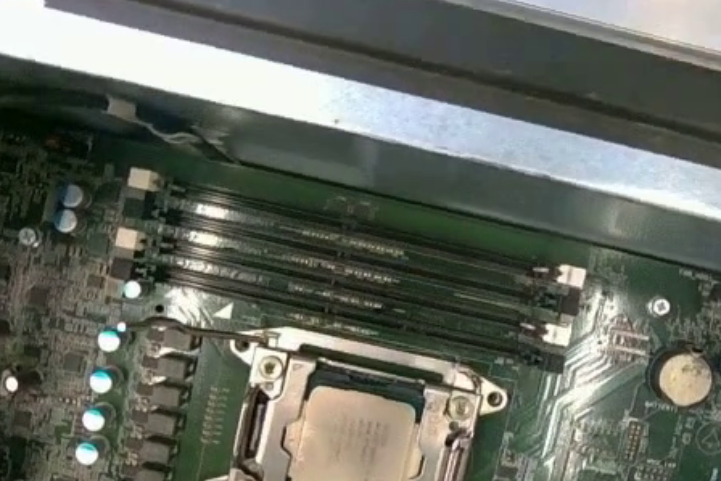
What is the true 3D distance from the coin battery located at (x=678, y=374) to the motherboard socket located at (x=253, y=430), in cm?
15.8 centimetres.

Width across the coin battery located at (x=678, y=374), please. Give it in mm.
24 millimetres.

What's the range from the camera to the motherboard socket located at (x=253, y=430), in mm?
232 millimetres.

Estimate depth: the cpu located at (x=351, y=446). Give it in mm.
230 millimetres.

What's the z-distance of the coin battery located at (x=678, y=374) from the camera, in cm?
23.5 centimetres.

